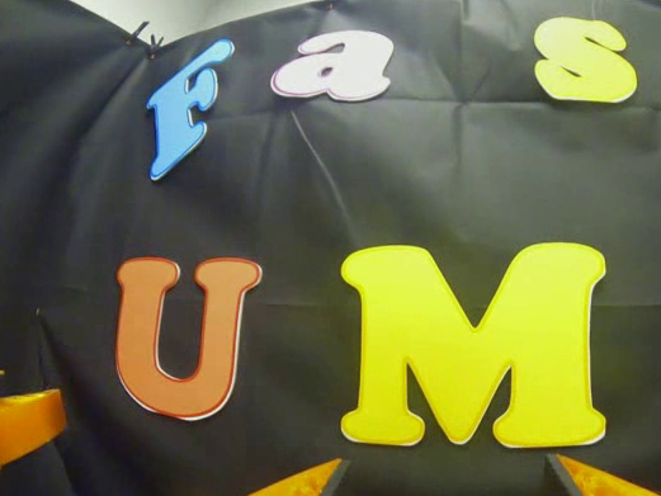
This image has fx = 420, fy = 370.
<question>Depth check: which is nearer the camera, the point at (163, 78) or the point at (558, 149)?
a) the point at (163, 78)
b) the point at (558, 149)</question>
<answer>b</answer>
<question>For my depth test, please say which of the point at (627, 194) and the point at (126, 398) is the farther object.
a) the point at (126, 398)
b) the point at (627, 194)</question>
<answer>a</answer>
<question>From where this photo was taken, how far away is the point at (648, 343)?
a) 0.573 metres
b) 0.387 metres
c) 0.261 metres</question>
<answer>b</answer>
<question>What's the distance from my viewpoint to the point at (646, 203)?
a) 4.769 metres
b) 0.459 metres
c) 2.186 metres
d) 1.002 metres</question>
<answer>b</answer>
